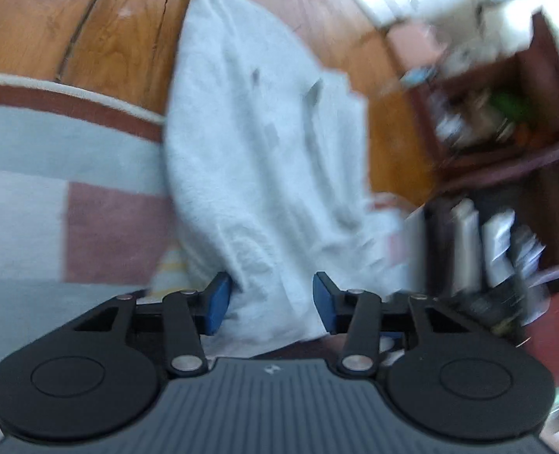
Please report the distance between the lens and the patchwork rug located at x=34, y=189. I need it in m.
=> 0.118 meters
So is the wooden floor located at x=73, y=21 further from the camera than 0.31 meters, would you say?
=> no
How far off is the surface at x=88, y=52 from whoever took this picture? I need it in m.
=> 0.150 meters
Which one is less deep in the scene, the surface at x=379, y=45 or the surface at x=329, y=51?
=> the surface at x=329, y=51
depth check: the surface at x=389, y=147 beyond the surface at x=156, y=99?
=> yes
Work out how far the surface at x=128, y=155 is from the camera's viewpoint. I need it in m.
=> 0.165 meters
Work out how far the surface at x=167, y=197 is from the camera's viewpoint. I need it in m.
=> 0.180 meters
